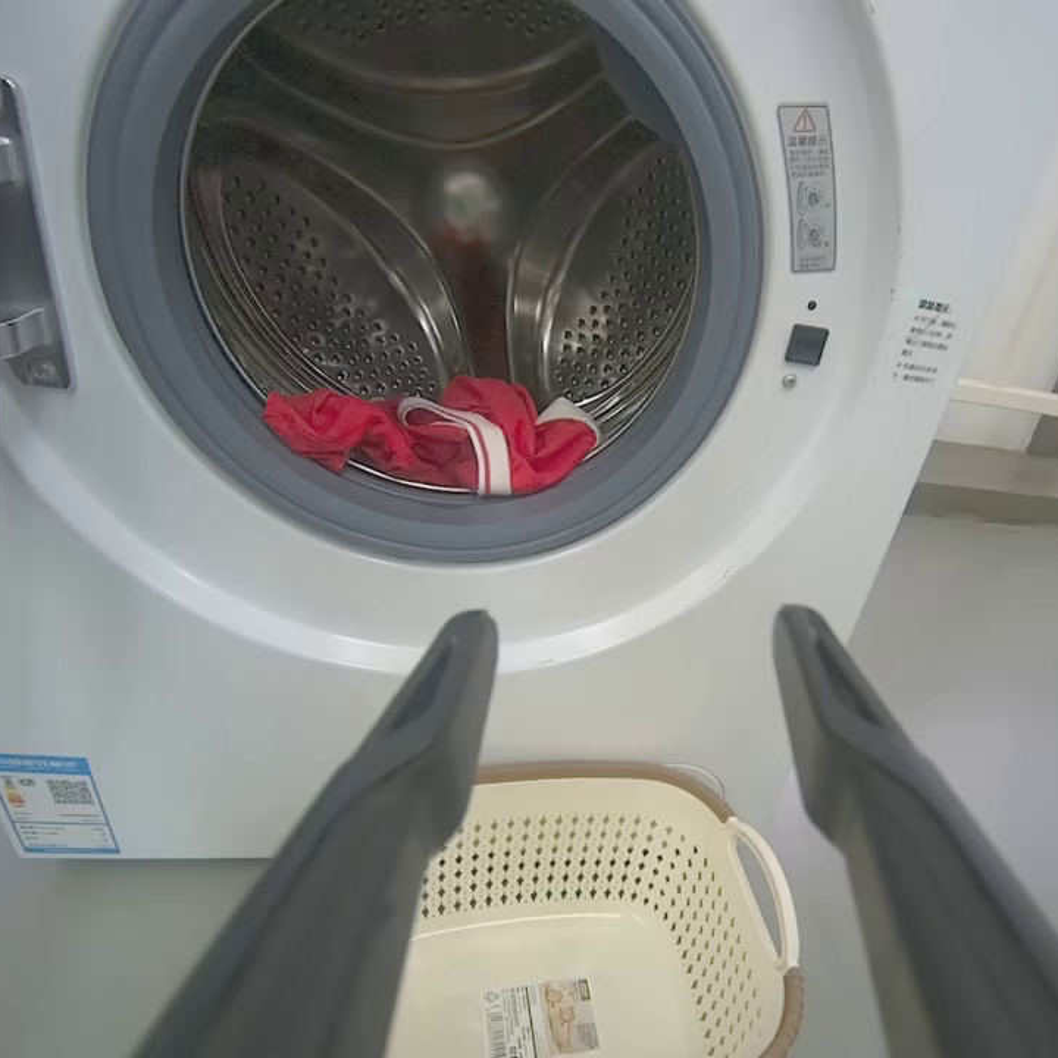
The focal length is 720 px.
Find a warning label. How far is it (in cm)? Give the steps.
Location: (804, 115)
Endpoints: (803, 105), (817, 270)
Size in pixels = sqrt((817 - 803)^2 + (270 - 105)^2) = 166 px
Physical size: about 8.3 cm
Depth = focal length * physical size / size in pixels = 720 * 8.3 / 166 = 36.0 cm
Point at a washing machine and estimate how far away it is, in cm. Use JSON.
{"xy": [125, 215], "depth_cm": 33.5}
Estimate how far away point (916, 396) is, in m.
0.436
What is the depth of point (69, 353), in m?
0.363
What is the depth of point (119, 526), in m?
0.415
